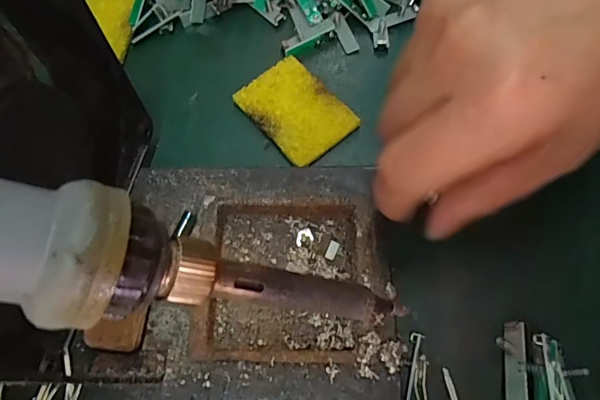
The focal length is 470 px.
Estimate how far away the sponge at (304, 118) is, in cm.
24.5
